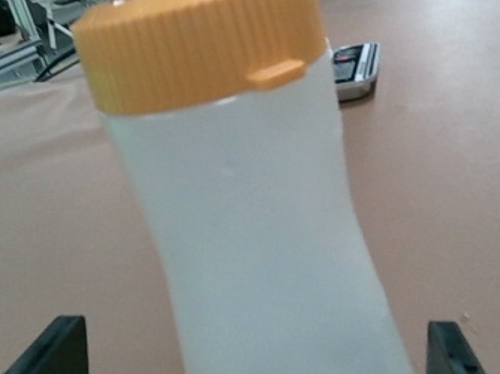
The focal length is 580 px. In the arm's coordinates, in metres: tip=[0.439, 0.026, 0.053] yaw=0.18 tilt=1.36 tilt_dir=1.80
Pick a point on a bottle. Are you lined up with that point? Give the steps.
Bottle: at (208, 69)
Going straight down, the gripper lands: below the image
Offset right in the image ≈ 0.015 m
Offset up in the image ≈ -0.036 m (measured parallel to the ground, though from here the point appears above the landing spot)
Image right, in the arm's axes = (cos(yaw), sin(yaw)) = (cos(0.18), sin(0.18)) = (0.984, 0.179)
Image up, in the arm's axes = (-sin(yaw), cos(yaw)) = (-0.179, 0.984)
Move = offset right · image right + offset up · image up = 0.015 · (0.984, 0.179) + (-0.036) · (-0.179, 0.984) = (0.021, -0.033) m
New position = tip + move = (0.439, 0.026) + (0.021, -0.033) = (0.460, -0.007) m
Length of the move = √(0.021² + (-0.033)²) = 0.039 m
Lined up (within 0.02 m)? 0.039 ≥ 0.02, so no
